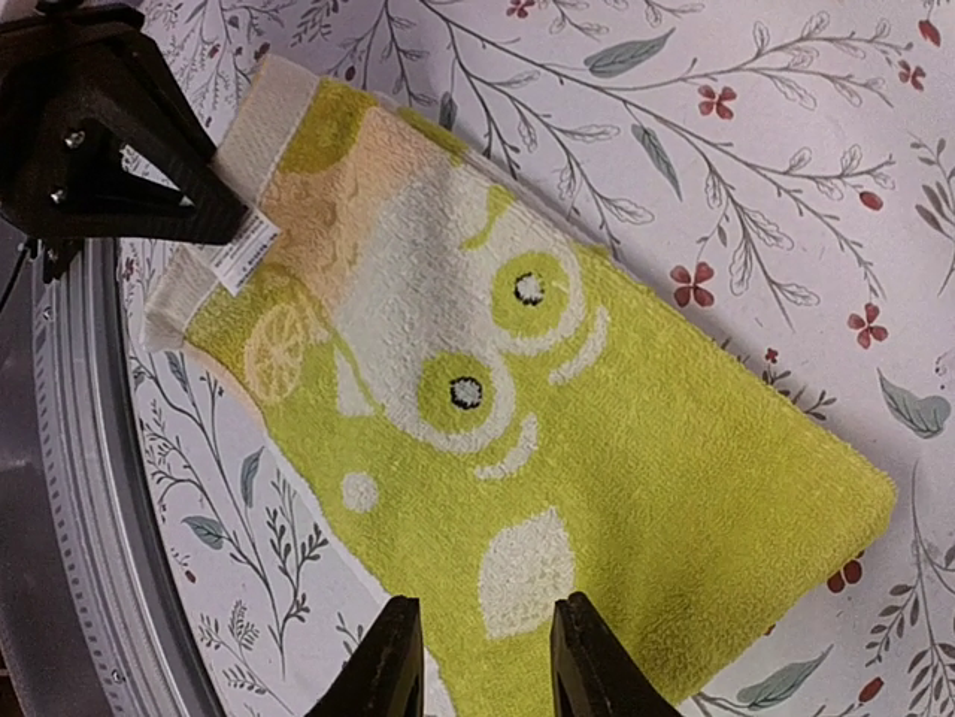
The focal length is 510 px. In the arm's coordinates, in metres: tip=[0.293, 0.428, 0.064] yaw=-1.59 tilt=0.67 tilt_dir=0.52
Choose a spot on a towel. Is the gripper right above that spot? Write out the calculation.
Towel: pixel (509, 426)
Where the gripper would land: (544, 559)
Offset right in the picture ~ -0.010 m
Offset up in the picture ~ 0.038 m
Picture right, in the arm's axes = (cos(yaw), sin(yaw)) = (cos(-1.59), sin(-1.59)) = (-0.019, -1.000)
Picture up, in the arm's axes = (-sin(yaw), cos(yaw)) = (1.000, -0.019)
Move = offset right * picture right + offset up * picture up = -0.010 * (-0.019, -1.000) + 0.038 * (1.000, -0.019) = (0.038, 0.009) m
Target = tip + move = (0.293, 0.428) + (0.038, 0.009) = (0.331, 0.437) m
Length of the move = sqrt(0.038**2 + 0.009**2) = 0.039 m
Lined up (within 0.02 m)? 0.039 >= 0.02, so no
